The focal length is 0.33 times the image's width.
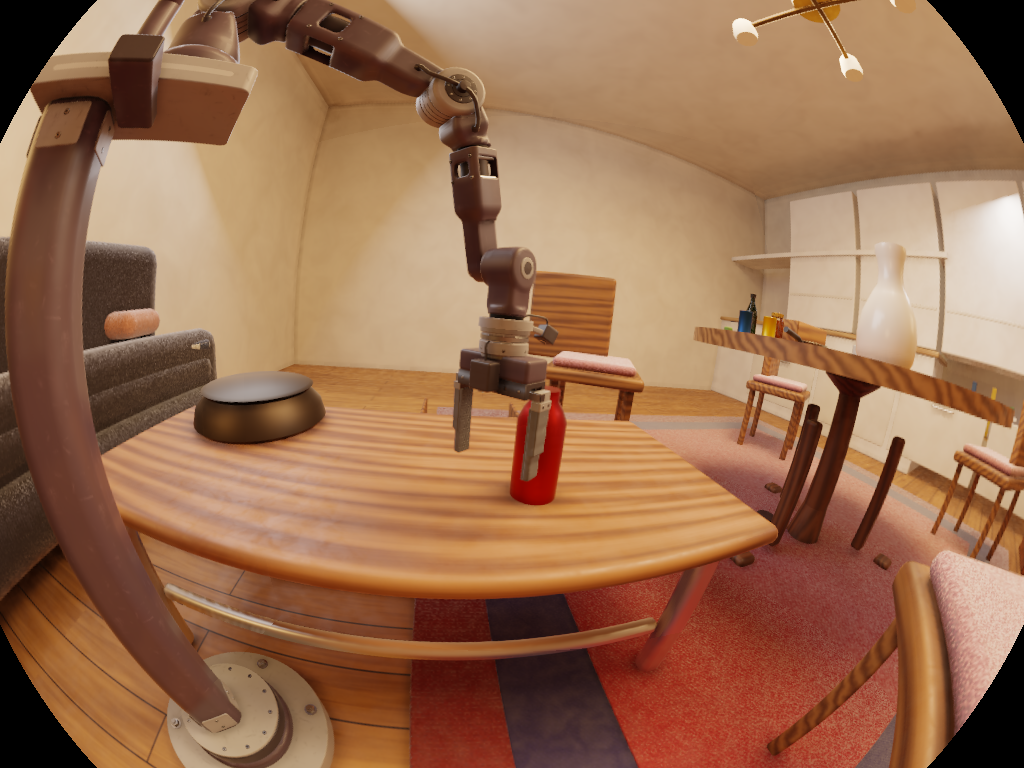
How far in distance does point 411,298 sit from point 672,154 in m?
3.95

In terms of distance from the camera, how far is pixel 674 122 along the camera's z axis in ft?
9.12

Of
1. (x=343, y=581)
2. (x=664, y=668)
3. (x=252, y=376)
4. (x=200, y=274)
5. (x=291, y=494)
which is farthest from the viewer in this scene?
(x=200, y=274)

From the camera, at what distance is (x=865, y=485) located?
1.32 meters

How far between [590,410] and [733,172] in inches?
163.03

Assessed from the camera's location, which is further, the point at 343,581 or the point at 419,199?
the point at 419,199

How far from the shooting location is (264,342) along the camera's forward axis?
270.2 cm

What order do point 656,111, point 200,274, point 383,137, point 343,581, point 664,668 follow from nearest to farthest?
1. point 343,581
2. point 664,668
3. point 200,274
4. point 656,111
5. point 383,137

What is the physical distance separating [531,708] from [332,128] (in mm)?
4912

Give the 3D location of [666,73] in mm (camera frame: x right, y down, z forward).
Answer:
(1424, -2861, 1976)

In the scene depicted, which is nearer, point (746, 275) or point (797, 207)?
point (797, 207)

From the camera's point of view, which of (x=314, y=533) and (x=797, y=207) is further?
(x=797, y=207)

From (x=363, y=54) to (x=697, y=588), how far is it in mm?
917

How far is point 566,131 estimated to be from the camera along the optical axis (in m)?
3.33

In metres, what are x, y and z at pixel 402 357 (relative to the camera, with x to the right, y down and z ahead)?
(-1.220, -0.295, 3.659)

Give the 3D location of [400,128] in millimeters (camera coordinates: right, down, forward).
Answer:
(-1290, -2956, 3025)

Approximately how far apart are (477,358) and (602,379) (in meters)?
1.15

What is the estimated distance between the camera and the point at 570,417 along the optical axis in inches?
97.58

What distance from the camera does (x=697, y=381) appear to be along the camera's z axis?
4375 mm

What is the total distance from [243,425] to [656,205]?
4.64 meters

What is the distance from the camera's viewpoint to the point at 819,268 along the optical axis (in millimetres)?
2603

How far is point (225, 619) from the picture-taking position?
0.37m

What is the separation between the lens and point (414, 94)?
0.31 metres
